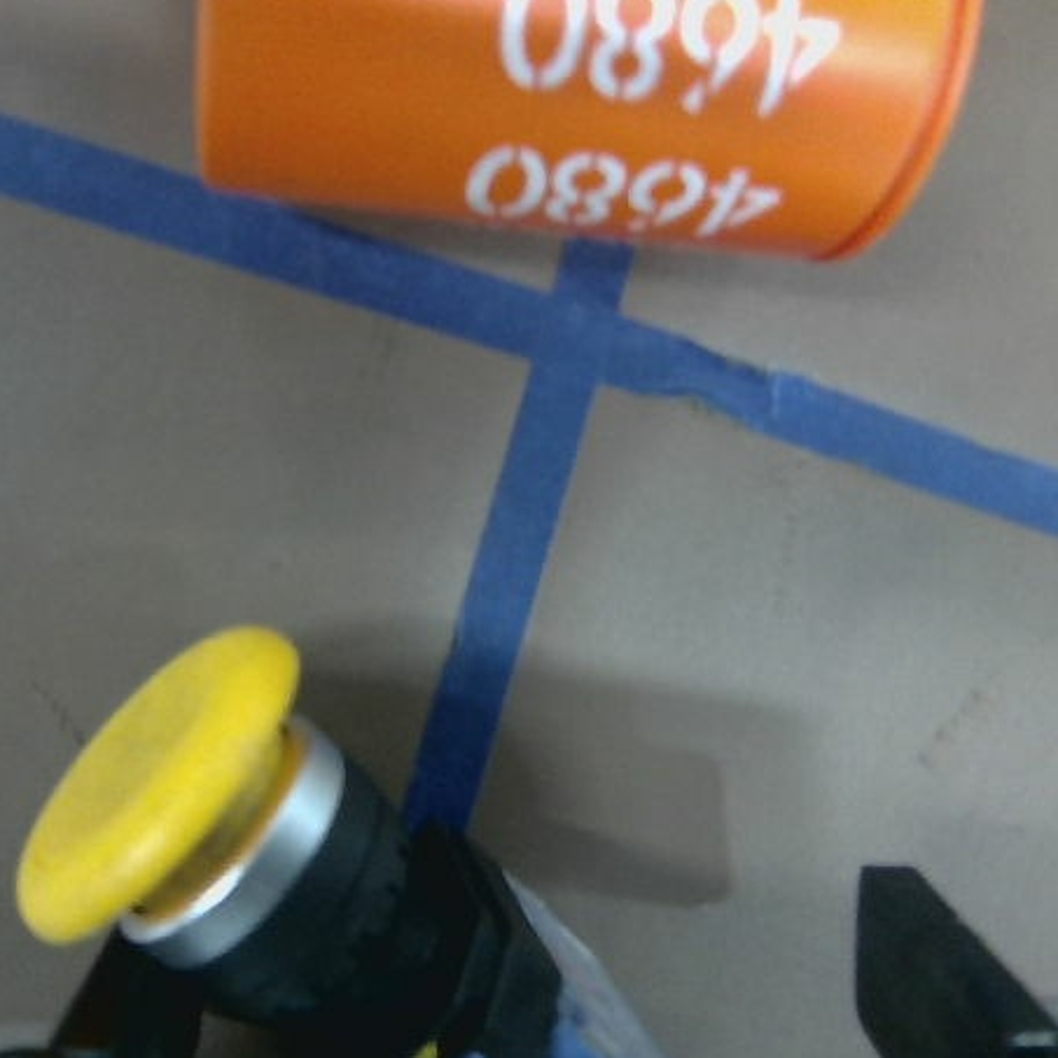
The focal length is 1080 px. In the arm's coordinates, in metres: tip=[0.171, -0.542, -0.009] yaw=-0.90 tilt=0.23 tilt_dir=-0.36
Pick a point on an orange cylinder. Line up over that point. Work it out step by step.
Orange cylinder: at (757, 99)
Spot straight below the gripper: (517, 899)
Gap right in the image ≈ 0.015 m
Gap up in the image ≈ 0.101 m
Image right, in the arm's axes = (cos(yaw), sin(yaw)) = (cos(-0.90), sin(-0.90)) = (0.622, -0.783)
Image up, in the arm's axes = (-sin(yaw), cos(yaw)) = (0.783, 0.622)
Move = gap right * image right + gap up * image up = 0.015 * (0.622, -0.783) + 0.101 * (0.783, 0.622) = (0.088, 0.051) m
Goal = tip + move = (0.171, -0.542) + (0.088, 0.051) = (0.259, -0.491) m
Distance to move = sqrt(0.088^2 + 0.051^2) = 0.102 m
Lined up to begin with (within 0.02 m)? 0.102 >= 0.02, so no
